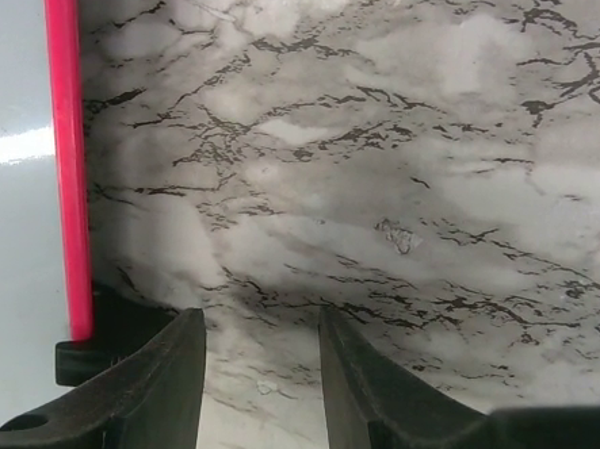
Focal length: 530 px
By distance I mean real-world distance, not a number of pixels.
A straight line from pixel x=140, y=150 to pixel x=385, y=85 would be 7.3 centimetres long.
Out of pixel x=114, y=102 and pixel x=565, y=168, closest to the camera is pixel x=565, y=168.
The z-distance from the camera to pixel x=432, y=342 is 14.3 centimetres.
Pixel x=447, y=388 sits 14.7 centimetres from the camera.
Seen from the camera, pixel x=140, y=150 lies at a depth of 15.3 centimetres.
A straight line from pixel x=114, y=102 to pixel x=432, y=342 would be 11.1 centimetres long.
